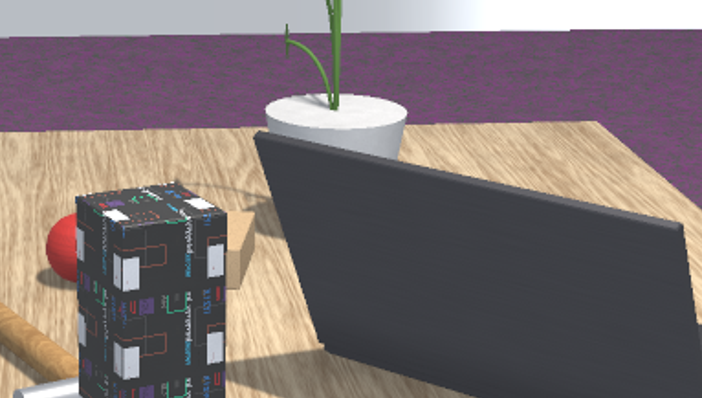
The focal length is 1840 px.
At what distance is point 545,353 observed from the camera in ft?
4.05

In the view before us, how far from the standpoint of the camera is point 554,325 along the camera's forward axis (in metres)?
1.21

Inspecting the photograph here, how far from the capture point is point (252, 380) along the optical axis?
132.8 cm

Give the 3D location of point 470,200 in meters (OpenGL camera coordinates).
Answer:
(0.076, -0.001, -1.180)

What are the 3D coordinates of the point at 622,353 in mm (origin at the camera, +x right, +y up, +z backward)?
(174, -99, -1190)

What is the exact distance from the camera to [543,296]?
1.20 metres

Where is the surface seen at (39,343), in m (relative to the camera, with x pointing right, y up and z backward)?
(-0.225, -0.105, -1.317)

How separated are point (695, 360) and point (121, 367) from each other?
363 mm

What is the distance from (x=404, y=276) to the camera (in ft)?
4.17

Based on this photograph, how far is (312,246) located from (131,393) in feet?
0.96

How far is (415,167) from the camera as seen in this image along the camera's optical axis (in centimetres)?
119.6

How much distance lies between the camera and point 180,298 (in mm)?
1044

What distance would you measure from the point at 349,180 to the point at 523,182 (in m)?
0.63

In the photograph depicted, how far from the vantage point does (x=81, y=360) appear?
109.3 cm

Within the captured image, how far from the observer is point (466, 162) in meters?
1.91
